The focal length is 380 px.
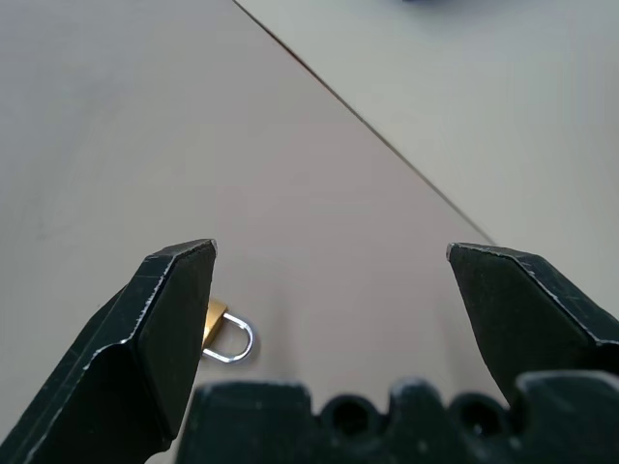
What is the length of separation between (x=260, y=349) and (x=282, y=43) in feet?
0.659

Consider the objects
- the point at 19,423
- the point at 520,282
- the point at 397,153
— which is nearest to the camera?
the point at 19,423

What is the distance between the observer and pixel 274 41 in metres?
0.260

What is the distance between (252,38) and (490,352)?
0.813 feet

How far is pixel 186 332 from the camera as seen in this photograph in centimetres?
7.6

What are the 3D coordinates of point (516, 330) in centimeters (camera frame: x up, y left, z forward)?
(-1.9, -4.1, 7.4)

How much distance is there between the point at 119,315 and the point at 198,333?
1.05 inches

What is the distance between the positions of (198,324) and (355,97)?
7.25 inches

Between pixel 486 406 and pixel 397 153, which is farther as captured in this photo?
pixel 397 153

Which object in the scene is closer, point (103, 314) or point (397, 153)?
point (103, 314)

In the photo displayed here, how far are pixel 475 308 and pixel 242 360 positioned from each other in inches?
3.64

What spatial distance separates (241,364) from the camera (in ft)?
0.481

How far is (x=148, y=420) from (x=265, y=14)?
26.6 cm

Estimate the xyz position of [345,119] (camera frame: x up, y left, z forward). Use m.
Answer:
(0.067, -0.025, 0.229)

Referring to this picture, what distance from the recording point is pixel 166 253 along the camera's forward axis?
0.079m

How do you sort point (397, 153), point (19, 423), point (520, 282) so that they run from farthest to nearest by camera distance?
point (397, 153)
point (520, 282)
point (19, 423)

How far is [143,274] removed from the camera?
7.0 cm

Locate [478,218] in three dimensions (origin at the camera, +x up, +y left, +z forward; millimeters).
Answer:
(6, -87, 190)

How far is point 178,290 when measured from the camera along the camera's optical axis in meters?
0.073

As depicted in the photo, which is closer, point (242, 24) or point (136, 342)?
point (136, 342)

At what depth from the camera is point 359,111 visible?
224mm

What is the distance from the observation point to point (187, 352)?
76 mm

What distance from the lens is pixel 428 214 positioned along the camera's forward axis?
0.620 feet
